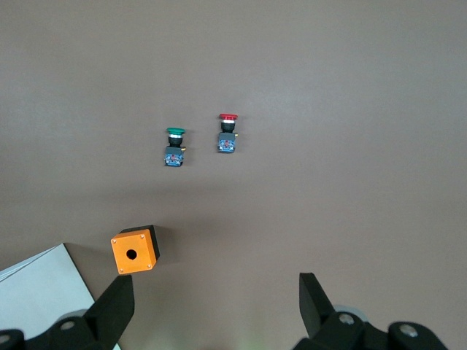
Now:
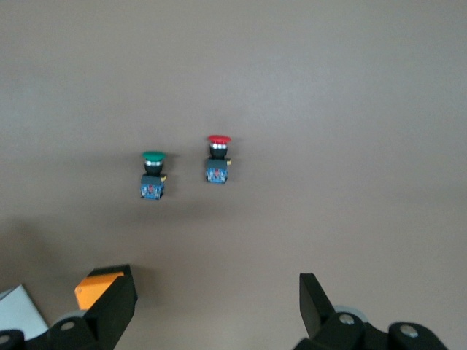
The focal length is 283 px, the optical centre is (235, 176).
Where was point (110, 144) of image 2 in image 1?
[140, 123]
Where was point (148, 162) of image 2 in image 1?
[171, 135]
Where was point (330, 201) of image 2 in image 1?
[320, 168]
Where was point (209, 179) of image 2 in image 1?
[221, 148]
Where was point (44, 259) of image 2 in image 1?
[82, 221]
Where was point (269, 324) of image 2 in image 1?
[272, 277]
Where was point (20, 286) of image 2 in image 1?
[60, 245]
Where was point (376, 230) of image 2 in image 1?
[360, 192]
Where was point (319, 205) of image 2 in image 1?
[311, 172]
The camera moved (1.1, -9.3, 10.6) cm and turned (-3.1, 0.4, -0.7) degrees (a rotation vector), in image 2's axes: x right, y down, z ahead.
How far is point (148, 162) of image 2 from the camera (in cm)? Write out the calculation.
Match in image 1: (171, 135)
Lens distortion: small
Without the rotation = (171, 135) rotated by (3.1, -0.4, 0.7) degrees = (169, 118)
Shift in y = 118 - 162 = -44 px
Pixels from centre = 118 - 176 = -58 px
Depth = (focal length * move down - pixels from centre * move ahead) / shift = (283 * (-9.3) - (-58) * 10.6) / (-44) = (-2631.9 - (-614.8)) / (-44) = -2017.1 / (-44) = 45.8 cm
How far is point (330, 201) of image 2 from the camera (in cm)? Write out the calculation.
Match in image 1: (320, 168)
Lens distortion: small
Without the rotation = (320, 168) rotated by (3.1, -0.4, 0.7) degrees = (318, 154)
Shift in y = 154 - 201 = -47 px
Pixels from centre = 154 - 176 = -22 px
Depth = (focal length * move down - pixels from centre * move ahead) / shift = (283 * (-9.3) - (-22) * 10.6) / (-47) = (-2631.9 - (-233.2)) / (-47) = -2398.7 / (-47) = 51.0 cm
